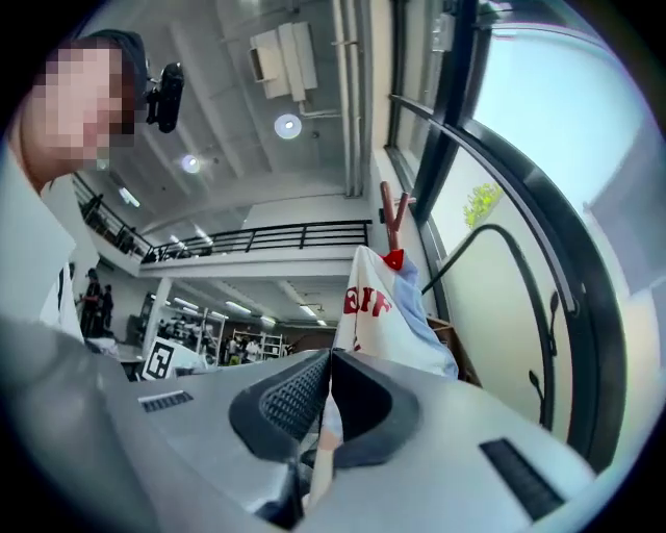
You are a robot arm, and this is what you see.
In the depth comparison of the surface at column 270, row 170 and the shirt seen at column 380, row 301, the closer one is the shirt seen at column 380, row 301.
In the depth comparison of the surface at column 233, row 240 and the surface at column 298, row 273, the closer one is the surface at column 298, row 273.
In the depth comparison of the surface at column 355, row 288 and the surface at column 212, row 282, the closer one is the surface at column 355, row 288.
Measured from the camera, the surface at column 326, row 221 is 3.4 m away.
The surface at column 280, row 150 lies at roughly 3.7 m from the camera.
